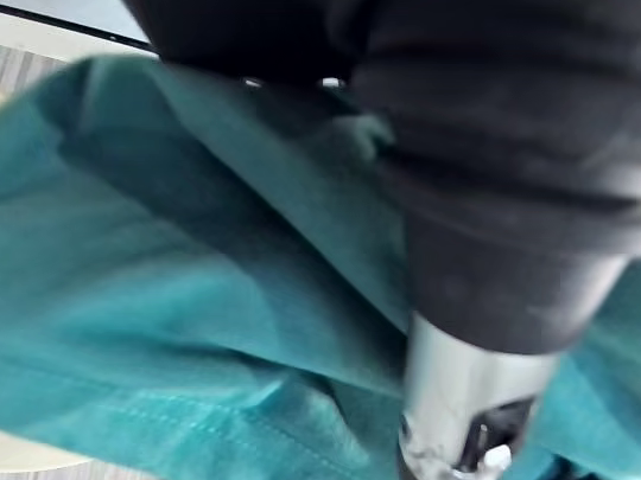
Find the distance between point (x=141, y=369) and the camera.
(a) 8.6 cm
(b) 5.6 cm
(a) 8.6 cm

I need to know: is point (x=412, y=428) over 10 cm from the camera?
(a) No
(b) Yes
(a) No

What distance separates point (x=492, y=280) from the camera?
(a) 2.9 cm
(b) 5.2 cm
(b) 5.2 cm

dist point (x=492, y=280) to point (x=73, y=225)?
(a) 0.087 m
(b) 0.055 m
(a) 0.087 m

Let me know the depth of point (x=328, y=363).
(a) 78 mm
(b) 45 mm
(a) 78 mm

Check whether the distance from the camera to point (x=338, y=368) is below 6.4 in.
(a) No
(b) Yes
(b) Yes

